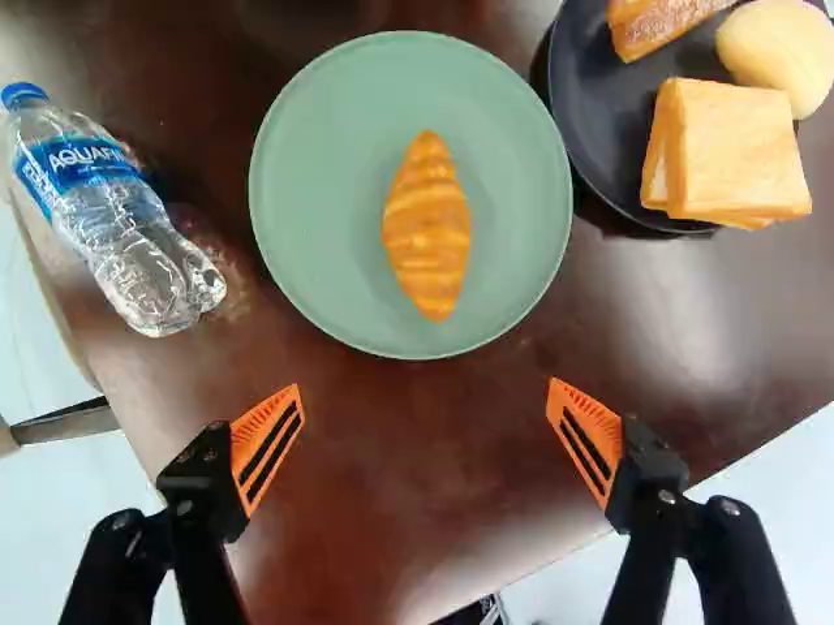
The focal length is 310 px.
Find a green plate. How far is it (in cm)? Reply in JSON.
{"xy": [313, 197], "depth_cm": 24.7}
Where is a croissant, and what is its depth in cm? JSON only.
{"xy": [428, 228], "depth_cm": 21.8}
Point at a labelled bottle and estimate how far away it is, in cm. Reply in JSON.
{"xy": [110, 215], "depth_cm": 19.4}
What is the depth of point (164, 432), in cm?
25.4
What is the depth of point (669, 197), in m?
0.25
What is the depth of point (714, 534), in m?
0.10
